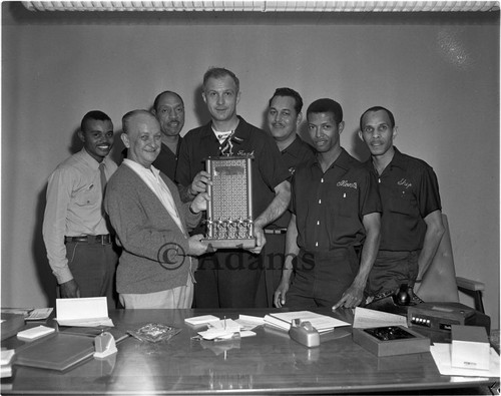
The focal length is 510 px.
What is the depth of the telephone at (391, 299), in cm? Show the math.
Edge pixels: (363, 307), (412, 290)
Actual span across the line of sight ≈ 27.1 cm
Span in the image = √((412 - 363)² + (307 - 290)²) = 52 px
Distance = focal length × actual span / span in the image = 510 × 27.1 / 52 = 265.8 cm
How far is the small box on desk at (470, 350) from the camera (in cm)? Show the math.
Edge pixels: (470, 325), (470, 369)
Actual span across the line of sight ≈ 16.7 cm
Span in the image = 369 - 325 = 44 px
Distance = focal length × actual span / span in the image = 510 × 16.7 / 44 = 193.6 cm
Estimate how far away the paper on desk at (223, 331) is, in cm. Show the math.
Edge pixels: (198, 332), (255, 327)
Actual span across the line of sight ≈ 26.6 cm
Span in the image = √((255 - 198)² + (332 - 327)²) = 57 px
Distance = focal length × actual span / span in the image = 510 × 26.6 / 57 = 238.0 cm
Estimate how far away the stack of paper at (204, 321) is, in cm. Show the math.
Edge pixels: (185, 323), (218, 317)
Actual span across the line of sight ≈ 17.0 cm
Span in the image = √((218 - 185)² + (323 - 317)²) = 34 px
Distance = focal length × actual span / span in the image = 510 × 17.0 / 34 = 255.0 cm
